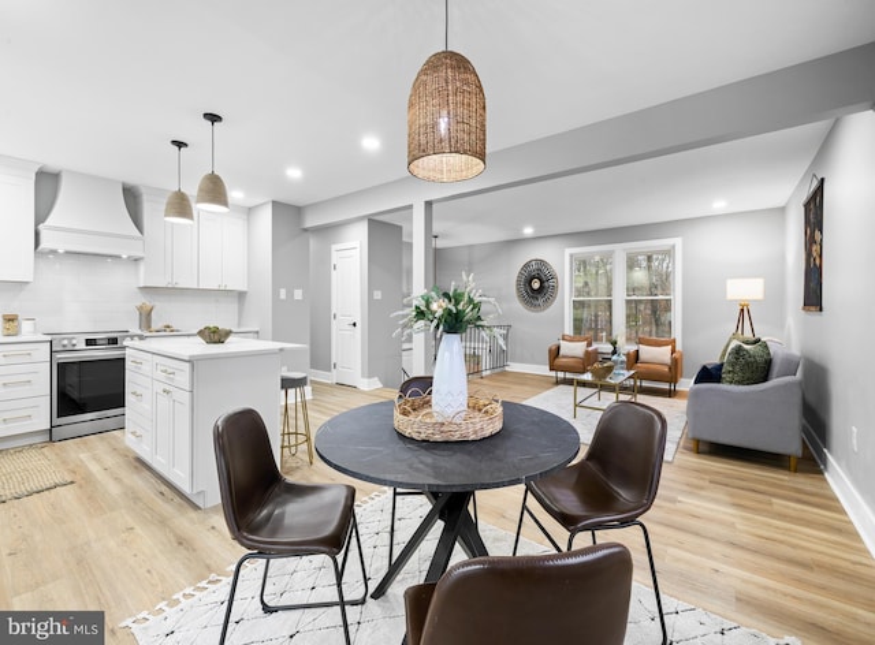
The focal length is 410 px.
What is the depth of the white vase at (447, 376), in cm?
153.7
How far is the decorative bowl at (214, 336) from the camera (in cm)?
293.2
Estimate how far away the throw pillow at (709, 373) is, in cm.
390.6
